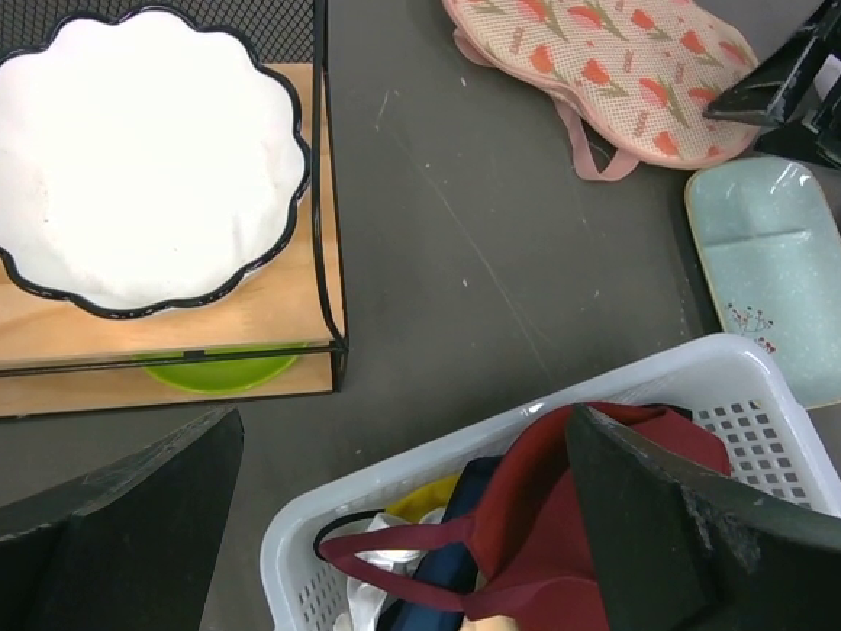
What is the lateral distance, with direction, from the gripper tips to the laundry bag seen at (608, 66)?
right 0.168 m
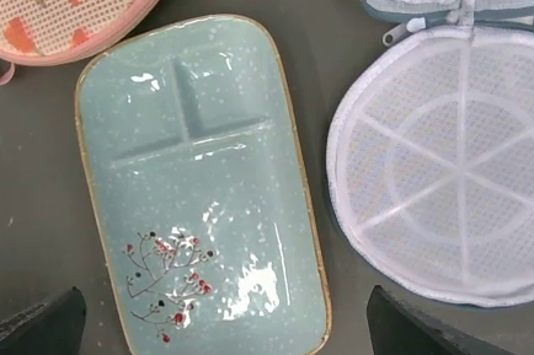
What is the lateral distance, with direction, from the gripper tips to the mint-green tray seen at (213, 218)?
left 0.011 m
